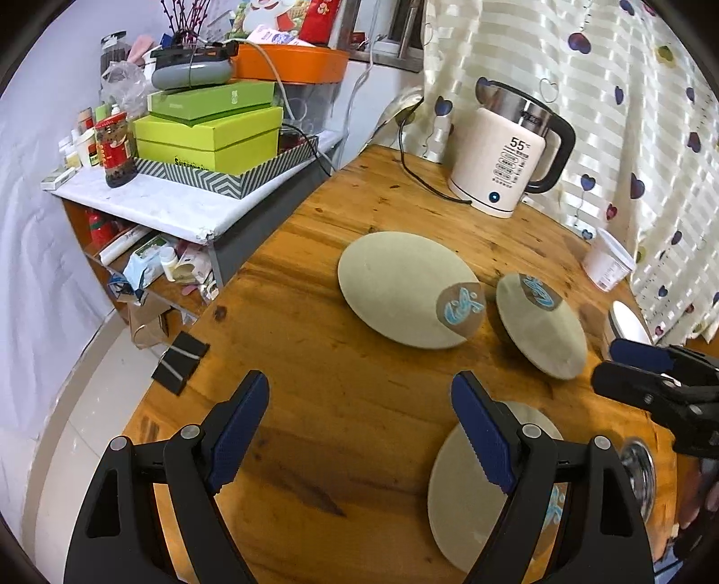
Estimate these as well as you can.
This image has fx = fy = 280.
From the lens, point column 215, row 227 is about 296 mm away.
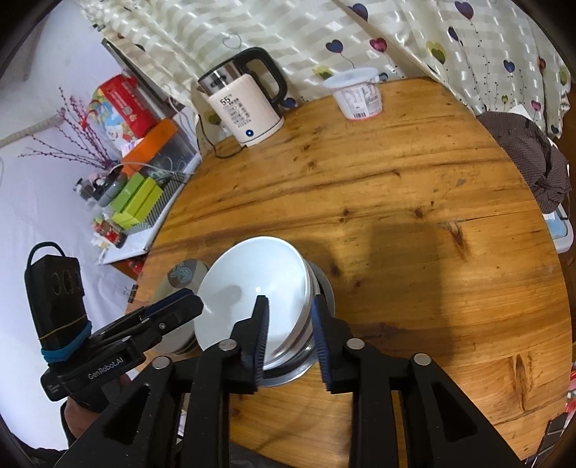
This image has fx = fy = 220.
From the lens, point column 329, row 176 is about 319 mm away.
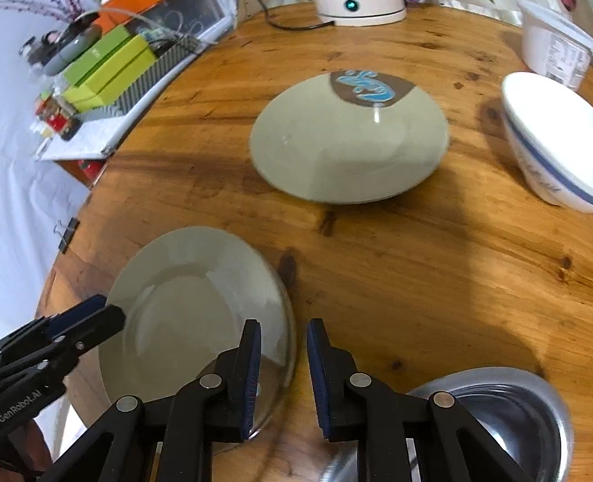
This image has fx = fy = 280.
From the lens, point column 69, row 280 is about 243 mm away.
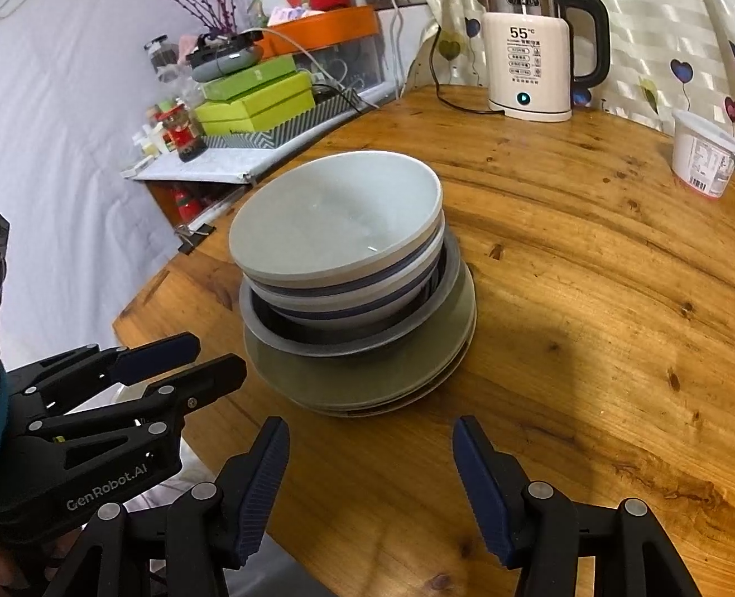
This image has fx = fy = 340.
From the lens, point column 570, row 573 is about 41 mm away.
